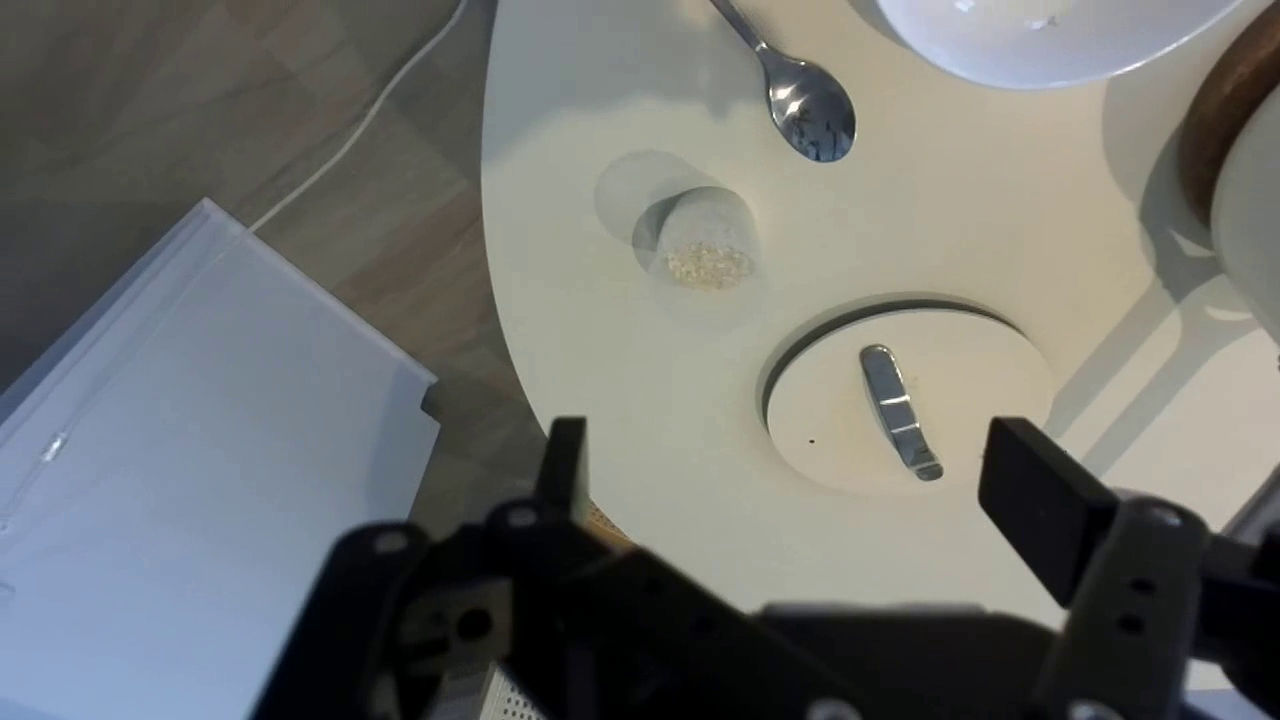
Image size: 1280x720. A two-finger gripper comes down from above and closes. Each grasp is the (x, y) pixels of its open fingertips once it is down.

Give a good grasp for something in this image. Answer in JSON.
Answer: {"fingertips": [[871, 425], [930, 407]]}

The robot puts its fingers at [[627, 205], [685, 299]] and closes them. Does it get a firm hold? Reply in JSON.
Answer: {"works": false, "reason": "slips"}

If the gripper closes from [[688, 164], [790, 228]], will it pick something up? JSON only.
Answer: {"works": false, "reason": "slips"}

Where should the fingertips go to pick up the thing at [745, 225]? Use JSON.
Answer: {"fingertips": [[671, 185], [769, 249]]}

